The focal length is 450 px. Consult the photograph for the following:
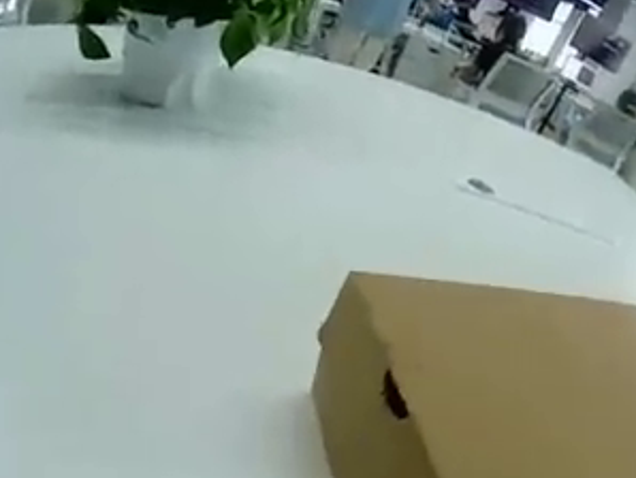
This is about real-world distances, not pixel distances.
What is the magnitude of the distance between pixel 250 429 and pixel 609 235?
68.5 centimetres

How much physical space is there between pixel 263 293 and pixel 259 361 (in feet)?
0.207

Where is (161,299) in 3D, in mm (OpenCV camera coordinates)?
(-108, 37, 292)

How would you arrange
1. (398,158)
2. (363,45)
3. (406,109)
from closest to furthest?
(398,158)
(406,109)
(363,45)

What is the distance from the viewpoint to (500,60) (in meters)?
2.355

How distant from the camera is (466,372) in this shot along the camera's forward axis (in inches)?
6.26

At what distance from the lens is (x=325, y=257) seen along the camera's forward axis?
0.377 metres

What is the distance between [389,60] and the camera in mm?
2964

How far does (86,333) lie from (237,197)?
0.206 meters

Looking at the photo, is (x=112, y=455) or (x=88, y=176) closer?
(x=112, y=455)

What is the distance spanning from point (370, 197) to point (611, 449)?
38.4 centimetres

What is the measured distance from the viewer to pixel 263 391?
0.249 metres

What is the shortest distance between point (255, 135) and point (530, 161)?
0.591 metres

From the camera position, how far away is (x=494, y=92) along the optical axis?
100.16 inches

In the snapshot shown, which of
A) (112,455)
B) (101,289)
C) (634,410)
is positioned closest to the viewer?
(634,410)

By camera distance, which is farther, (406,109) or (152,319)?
(406,109)

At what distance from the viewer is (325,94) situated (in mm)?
791

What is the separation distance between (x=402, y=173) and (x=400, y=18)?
7.813 ft

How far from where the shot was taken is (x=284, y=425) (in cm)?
23.3

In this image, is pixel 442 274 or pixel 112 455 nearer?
pixel 112 455

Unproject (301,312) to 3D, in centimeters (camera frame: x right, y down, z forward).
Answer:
(-1.2, 5.1, 31.3)

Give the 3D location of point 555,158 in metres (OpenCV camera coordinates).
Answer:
(0.555, -0.211, 0.962)

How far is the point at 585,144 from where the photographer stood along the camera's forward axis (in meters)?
2.798
